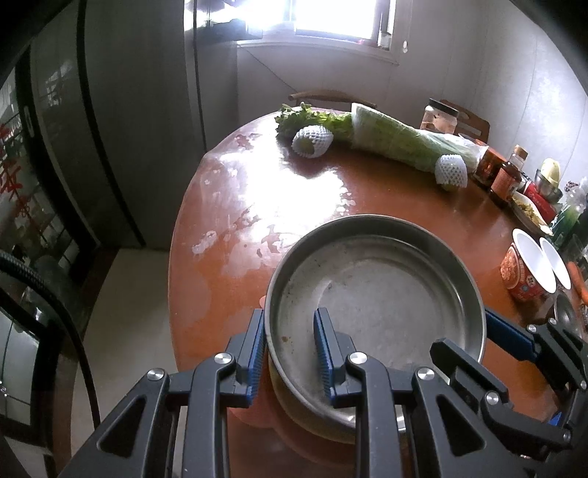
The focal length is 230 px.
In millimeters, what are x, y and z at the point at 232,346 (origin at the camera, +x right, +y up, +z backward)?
(-25, -38, -88)

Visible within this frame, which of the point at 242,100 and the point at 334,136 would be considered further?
the point at 242,100

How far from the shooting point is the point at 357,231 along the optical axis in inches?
6.20

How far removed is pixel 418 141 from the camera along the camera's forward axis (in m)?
0.310

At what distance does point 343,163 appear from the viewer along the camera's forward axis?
33.9 centimetres

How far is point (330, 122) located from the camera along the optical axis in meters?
0.335

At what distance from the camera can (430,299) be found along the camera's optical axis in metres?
0.136

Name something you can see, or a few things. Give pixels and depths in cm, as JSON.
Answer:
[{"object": "salmon plate", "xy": [250, 412], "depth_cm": 12.2}, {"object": "round table", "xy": [228, 257], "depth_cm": 20.3}, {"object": "steel pan", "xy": [375, 294], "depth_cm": 14.0}]

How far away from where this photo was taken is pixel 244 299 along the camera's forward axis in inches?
7.01

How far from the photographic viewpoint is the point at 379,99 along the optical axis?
3.405ft

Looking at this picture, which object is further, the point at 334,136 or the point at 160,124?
the point at 160,124

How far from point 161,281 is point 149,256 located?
0.212 meters

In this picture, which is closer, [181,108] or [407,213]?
[407,213]

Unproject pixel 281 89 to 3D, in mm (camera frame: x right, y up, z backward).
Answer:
(-59, 958, -1029)

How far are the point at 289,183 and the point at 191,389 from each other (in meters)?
0.270

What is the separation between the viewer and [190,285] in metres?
0.181

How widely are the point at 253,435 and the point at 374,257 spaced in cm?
14.9

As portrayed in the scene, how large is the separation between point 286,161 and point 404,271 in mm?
254
